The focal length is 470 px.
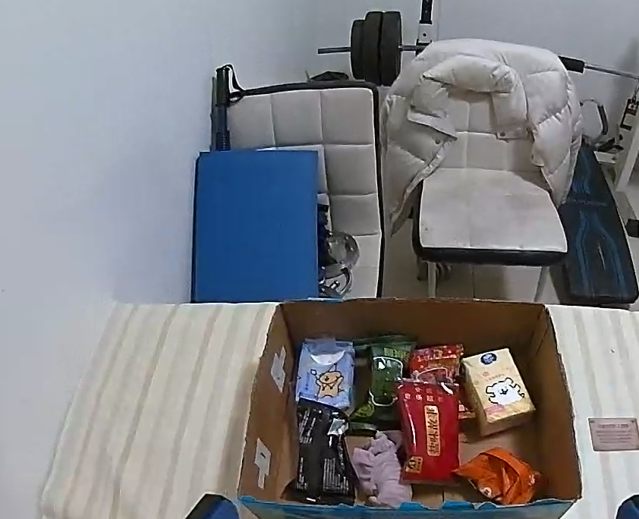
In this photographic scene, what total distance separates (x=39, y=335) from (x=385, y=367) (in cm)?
47.9

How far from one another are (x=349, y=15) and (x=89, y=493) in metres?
1.91

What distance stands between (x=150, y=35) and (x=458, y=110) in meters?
0.87

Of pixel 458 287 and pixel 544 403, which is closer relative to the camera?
pixel 544 403

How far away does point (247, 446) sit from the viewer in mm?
424

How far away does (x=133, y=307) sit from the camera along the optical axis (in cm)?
73.7

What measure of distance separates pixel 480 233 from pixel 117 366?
91.3 centimetres

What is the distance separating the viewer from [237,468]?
508mm

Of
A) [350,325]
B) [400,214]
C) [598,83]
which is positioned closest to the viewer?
[350,325]

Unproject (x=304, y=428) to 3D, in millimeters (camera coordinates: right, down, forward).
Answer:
(-20, 185, 491)

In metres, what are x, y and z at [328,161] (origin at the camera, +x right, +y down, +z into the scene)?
(0.014, -0.240, 1.116)

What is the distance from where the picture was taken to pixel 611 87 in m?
1.73

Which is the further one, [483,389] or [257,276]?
[257,276]

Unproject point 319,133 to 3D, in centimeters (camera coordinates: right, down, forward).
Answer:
(-1.1, -30.3, 108.5)

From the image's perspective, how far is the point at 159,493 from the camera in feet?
1.63

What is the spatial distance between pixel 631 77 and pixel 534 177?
76.5 cm

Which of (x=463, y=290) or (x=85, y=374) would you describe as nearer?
(x=85, y=374)

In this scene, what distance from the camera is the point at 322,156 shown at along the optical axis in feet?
3.65

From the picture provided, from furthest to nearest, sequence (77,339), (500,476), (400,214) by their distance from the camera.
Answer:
(400,214) > (77,339) > (500,476)

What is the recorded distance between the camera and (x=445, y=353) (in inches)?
21.08

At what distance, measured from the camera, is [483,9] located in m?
1.68

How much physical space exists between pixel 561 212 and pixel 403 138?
0.69 m

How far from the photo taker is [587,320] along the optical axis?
1.909ft
